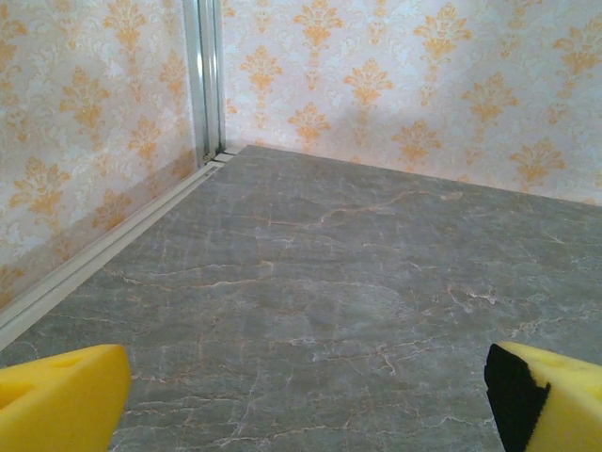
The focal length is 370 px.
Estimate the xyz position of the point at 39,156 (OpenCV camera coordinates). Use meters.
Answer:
(-0.221, -0.060, 0.315)

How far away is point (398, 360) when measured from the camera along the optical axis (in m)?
0.232

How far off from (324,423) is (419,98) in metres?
0.385

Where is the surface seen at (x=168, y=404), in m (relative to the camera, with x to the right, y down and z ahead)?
(-0.069, 0.096, 0.199)

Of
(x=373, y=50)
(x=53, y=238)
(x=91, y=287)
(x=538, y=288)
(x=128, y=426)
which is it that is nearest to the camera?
(x=128, y=426)

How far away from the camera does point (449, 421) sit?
20.0 cm

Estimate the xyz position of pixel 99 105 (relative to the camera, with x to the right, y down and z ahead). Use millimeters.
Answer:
(-195, -120, 363)

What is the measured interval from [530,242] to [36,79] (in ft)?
1.510

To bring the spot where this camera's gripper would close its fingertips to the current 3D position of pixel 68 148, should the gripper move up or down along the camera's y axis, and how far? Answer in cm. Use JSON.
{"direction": "up", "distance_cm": 10.8}

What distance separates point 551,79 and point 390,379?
37.5cm

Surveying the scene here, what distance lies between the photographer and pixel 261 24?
1.519ft

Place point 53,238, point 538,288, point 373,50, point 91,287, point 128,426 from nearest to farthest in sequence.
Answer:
point 128,426
point 91,287
point 538,288
point 53,238
point 373,50

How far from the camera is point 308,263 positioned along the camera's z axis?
1.014 ft

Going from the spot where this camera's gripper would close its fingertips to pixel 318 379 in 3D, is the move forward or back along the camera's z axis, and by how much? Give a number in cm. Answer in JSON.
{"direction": "forward", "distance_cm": 12.4}

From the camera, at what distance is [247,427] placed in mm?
191

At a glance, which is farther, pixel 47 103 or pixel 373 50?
pixel 373 50

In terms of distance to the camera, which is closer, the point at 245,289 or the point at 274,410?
the point at 274,410

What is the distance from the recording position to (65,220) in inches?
13.97

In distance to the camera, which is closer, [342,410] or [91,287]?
[342,410]

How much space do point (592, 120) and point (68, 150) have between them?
541 mm

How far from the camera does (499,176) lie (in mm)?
458

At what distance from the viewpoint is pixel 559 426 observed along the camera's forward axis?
0.068 m

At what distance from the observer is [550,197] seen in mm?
450

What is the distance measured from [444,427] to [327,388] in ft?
0.213

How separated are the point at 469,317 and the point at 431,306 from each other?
1.08 inches

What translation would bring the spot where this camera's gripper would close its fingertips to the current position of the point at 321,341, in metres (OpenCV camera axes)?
(0.015, 0.040, 0.148)

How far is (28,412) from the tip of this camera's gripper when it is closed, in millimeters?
56
